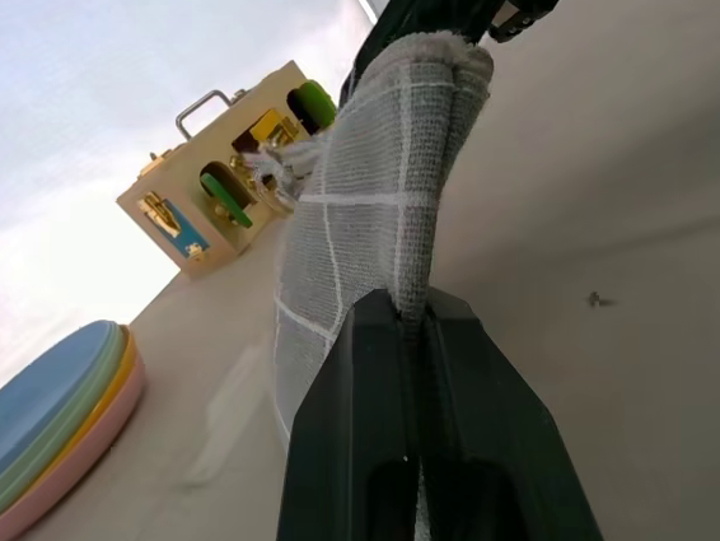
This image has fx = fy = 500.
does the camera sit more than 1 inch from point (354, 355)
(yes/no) Yes.
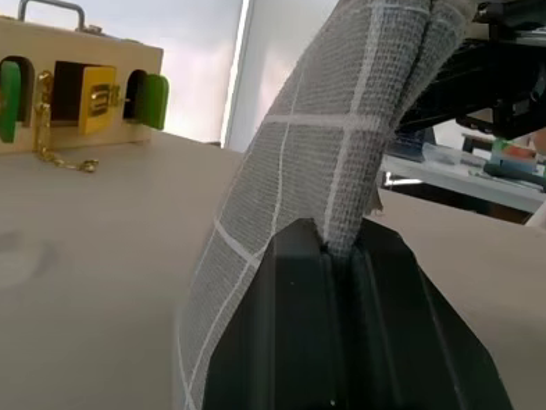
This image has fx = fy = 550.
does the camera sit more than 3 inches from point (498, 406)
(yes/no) No.
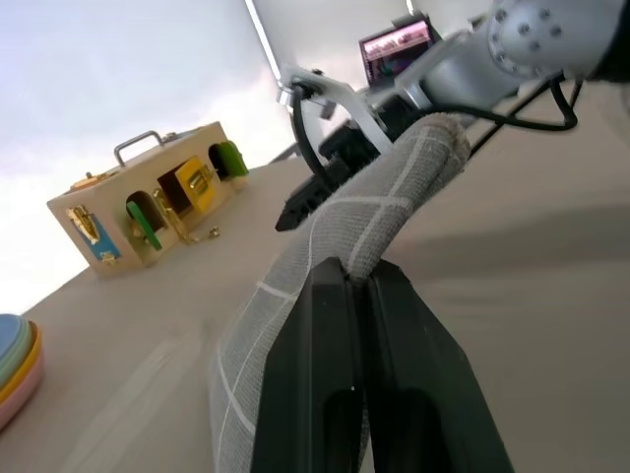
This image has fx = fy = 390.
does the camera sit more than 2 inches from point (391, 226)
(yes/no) Yes.
